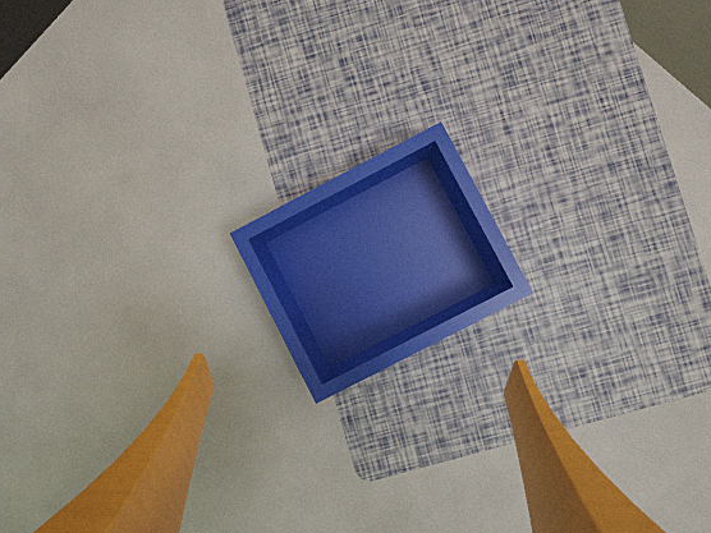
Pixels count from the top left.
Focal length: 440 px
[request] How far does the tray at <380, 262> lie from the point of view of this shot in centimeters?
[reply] About 25.4 cm
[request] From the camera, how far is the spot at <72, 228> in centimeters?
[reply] About 26.7 cm
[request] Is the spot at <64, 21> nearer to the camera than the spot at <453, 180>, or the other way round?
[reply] The spot at <453, 180>
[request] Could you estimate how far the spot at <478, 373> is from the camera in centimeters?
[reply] About 25.4 cm
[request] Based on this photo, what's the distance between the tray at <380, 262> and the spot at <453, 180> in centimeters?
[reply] About 6.3 cm
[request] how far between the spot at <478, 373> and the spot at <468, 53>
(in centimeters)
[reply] About 18.6 cm
